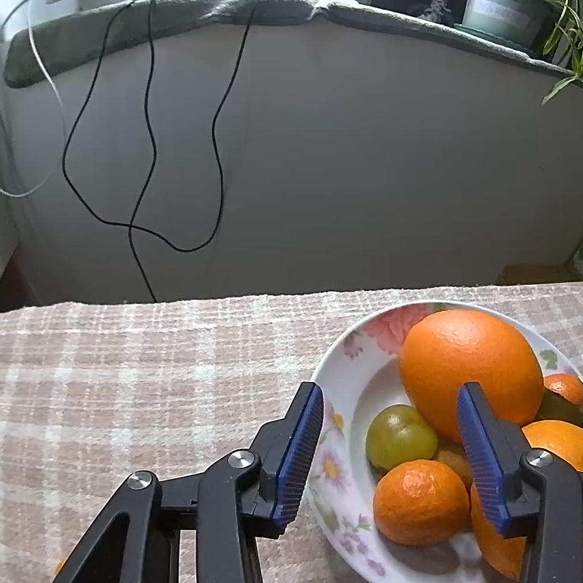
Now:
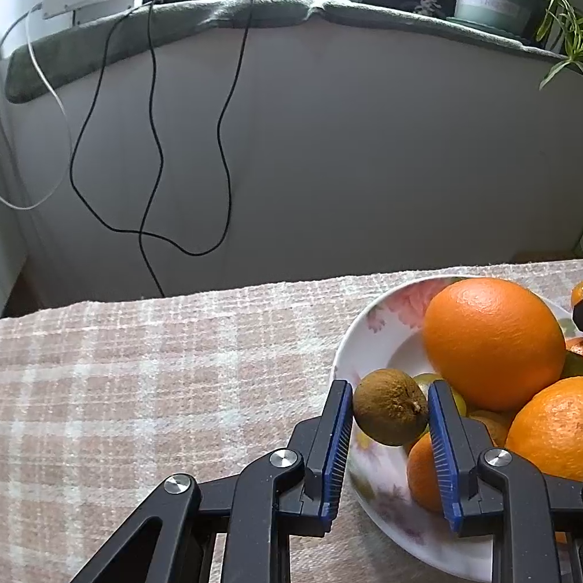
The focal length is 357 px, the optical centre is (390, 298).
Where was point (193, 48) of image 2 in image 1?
[192, 43]
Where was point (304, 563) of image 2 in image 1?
[270, 581]
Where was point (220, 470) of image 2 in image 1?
hidden
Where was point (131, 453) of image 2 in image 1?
[108, 462]
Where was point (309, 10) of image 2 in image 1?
[313, 10]
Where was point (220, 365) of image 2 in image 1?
[197, 379]
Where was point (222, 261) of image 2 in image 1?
[211, 259]
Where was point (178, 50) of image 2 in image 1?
[177, 44]
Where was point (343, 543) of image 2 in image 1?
[308, 564]
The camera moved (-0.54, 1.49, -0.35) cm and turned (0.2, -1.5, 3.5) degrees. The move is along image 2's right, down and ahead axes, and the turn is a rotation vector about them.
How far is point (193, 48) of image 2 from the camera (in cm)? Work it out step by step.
In image 1: (192, 43)
Lens distortion: too large to triangulate
Depth ≈ 28.3 cm
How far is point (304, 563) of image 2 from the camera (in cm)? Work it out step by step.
In image 1: (270, 581)
Lens distortion: too large to triangulate
Depth ≈ 11.9 cm
